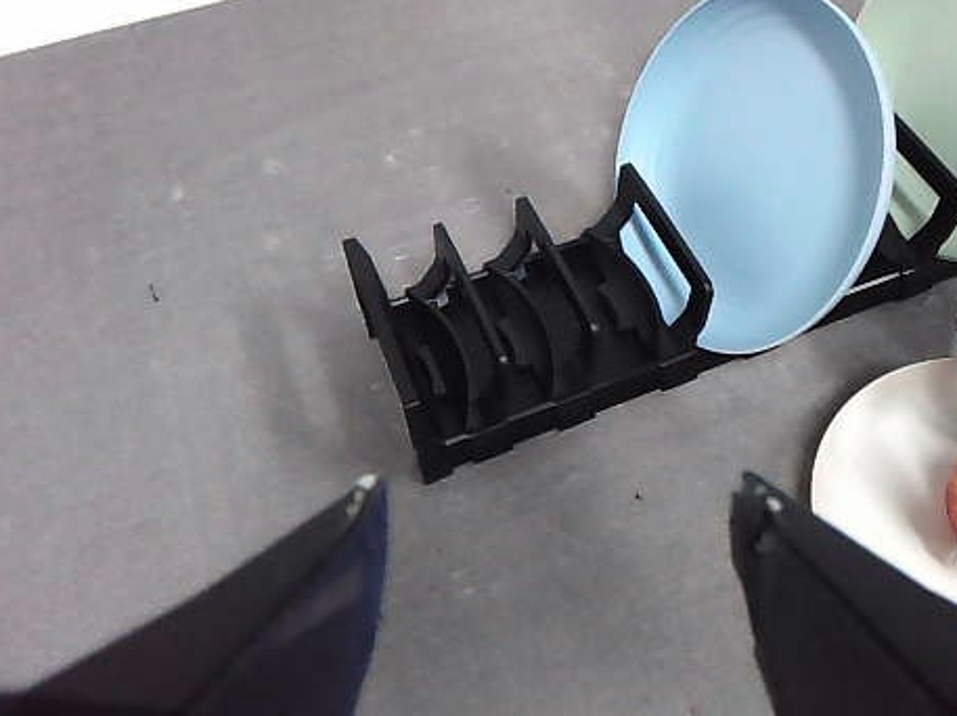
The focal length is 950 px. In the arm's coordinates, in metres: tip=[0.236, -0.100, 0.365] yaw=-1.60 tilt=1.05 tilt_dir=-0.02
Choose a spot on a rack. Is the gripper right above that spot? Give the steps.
Rack: at (526, 327)
Going straight down, the gripper lands: below the picture
Error right in the picture ~ -0.029 m
Error up in the picture ~ 0.298 m
Picture right, in the arm's axes = (cos(yaw), sin(yaw)) = (cos(-1.60), sin(-1.60)) = (-0.029, -1.000)
Picture up, in the arm's axes = (-sin(yaw), cos(yaw)) = (1.000, -0.029)
Move = error right * picture right + error up * picture up = -0.029 * (-0.029, -1.000) + 0.298 * (1.000, -0.029) = (0.299, 0.020) m
Target = tip + move = (0.236, -0.100) + (0.299, 0.020) = (0.535, -0.080) m
Length of the move = sqrt(0.299**2 + 0.020**2) = 0.300 m
Lined up (within 0.02 m)? 0.300 >= 0.02, so no
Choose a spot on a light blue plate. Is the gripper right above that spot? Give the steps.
Light blue plate: at (757, 170)
Going straight down, the gripper lands: below the picture
Error right in the picture ~ 0.104 m
Error up in the picture ~ 0.349 m
Picture right, in the arm's axes = (cos(yaw), sin(yaw)) = (cos(-1.60), sin(-1.60)) = (-0.029, -1.000)
Picture up, in the arm's axes = (-sin(yaw), cos(yaw)) = (1.000, -0.029)
Move = error right * picture right + error up * picture up = 0.104 * (-0.029, -1.000) + 0.349 * (1.000, -0.029) = (0.346, -0.114) m
Target = tip + move = (0.236, -0.100) + (0.346, -0.114) = (0.582, -0.214) m
Length of the move = sqrt(0.346**2 + (-0.114)**2) = 0.364 m
Lined up (within 0.02 m)? 0.364 >= 0.02, so no
